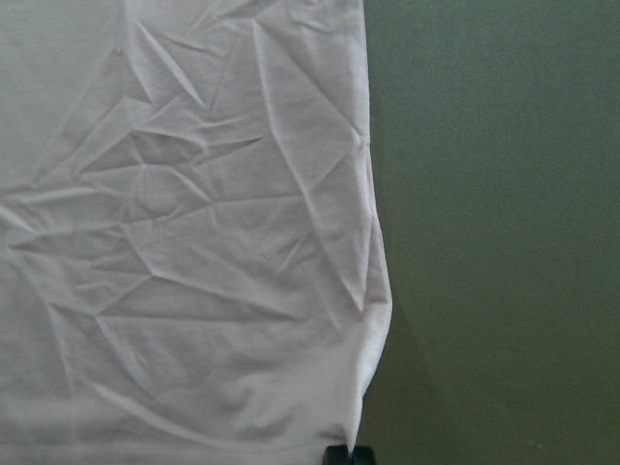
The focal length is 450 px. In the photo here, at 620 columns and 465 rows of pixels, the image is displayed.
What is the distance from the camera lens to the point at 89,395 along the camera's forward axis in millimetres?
198

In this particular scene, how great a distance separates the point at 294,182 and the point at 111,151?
3.42 inches

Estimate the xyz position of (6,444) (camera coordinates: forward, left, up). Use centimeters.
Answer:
(19.9, 13.6, -9.5)

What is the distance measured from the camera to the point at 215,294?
0.642ft

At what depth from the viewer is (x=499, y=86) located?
0.623ft

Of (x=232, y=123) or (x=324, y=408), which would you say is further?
(x=232, y=123)

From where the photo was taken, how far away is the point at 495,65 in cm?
19.1

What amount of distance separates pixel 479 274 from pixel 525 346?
33 mm

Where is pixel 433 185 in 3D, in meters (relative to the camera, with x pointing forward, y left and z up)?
(0.189, -0.052, 0.019)

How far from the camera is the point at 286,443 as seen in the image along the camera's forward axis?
0.183 metres

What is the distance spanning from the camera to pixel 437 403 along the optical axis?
7.09 inches

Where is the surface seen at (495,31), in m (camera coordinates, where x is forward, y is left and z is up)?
(0.193, -0.079, 0.086)

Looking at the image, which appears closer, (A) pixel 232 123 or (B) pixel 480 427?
(B) pixel 480 427

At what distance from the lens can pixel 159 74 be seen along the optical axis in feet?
0.685

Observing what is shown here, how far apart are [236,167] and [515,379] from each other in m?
0.146

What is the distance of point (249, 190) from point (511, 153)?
0.113 m

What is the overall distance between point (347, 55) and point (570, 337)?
0.490 ft

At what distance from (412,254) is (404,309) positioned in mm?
23

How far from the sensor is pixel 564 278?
0.588ft

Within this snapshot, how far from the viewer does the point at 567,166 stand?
7.22 inches
